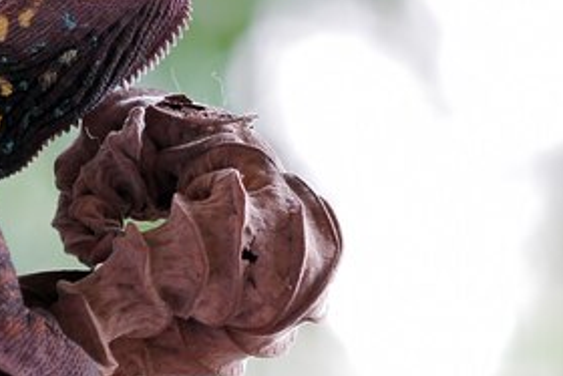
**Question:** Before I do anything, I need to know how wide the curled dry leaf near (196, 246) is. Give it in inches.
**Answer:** 1.8 in

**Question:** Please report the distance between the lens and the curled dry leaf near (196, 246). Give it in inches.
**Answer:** 13.1 in

